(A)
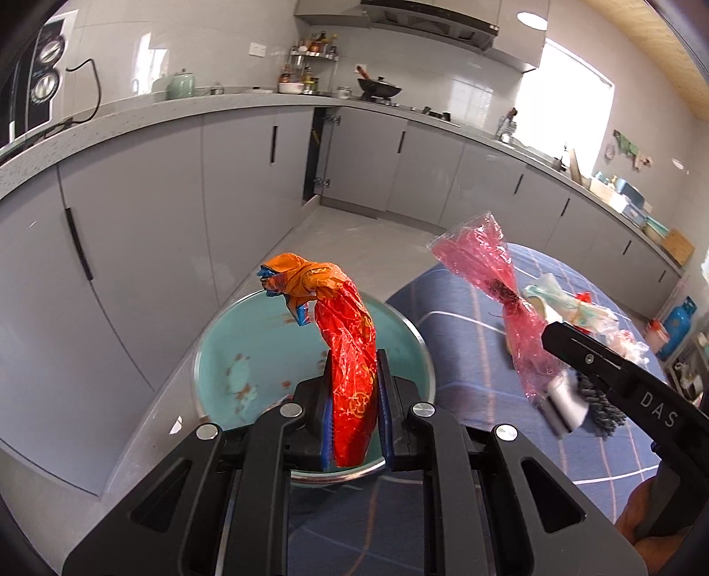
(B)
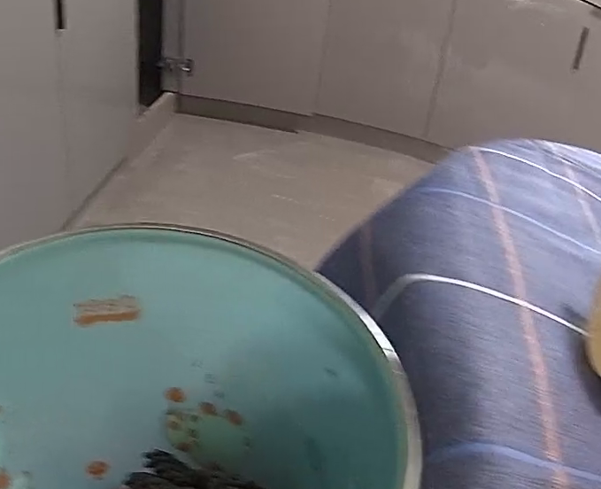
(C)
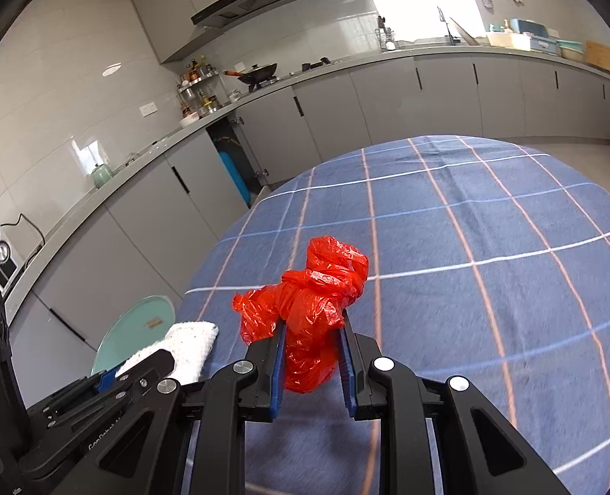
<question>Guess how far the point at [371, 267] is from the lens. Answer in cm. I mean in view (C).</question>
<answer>Roughly 23.1 cm.</answer>
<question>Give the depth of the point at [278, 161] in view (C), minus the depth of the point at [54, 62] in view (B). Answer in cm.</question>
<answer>87.1 cm.</answer>
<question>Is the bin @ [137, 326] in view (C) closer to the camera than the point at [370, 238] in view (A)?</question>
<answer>Yes.</answer>
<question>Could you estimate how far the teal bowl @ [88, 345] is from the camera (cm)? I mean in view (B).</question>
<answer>Roughly 28.8 cm.</answer>
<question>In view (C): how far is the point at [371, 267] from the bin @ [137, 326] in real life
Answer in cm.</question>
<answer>Roughly 41.6 cm.</answer>
